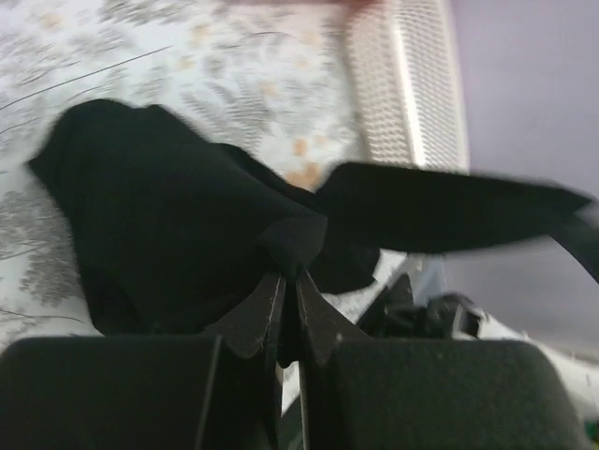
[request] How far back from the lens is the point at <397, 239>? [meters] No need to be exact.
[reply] Depth: 0.30 meters.
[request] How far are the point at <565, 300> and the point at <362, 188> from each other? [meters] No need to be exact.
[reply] Straight line: 0.66 meters.
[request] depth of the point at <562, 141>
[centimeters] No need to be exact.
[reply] Close to 61 centimeters.
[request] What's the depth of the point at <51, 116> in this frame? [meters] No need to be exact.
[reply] It's about 0.25 meters away.
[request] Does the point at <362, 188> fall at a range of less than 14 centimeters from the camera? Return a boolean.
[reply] false
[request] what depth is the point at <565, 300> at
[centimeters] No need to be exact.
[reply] Depth: 72 centimeters.
